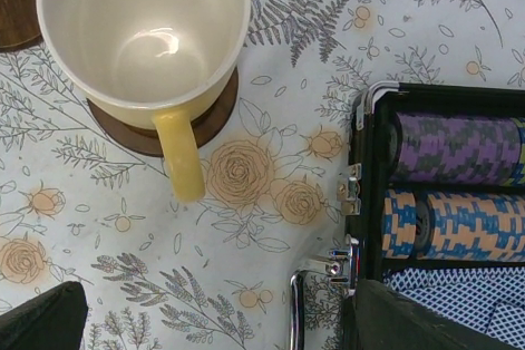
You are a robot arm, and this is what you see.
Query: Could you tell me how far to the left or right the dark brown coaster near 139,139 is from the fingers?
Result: Around 4.8 centimetres left.
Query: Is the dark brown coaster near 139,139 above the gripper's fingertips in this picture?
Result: Yes.
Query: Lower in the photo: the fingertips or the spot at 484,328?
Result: In the photo, the spot at 484,328 appears lower than the fingertips.
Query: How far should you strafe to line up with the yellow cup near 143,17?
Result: 4.3 centimetres left, approximately.
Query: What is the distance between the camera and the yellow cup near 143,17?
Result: Close to 26.5 centimetres.
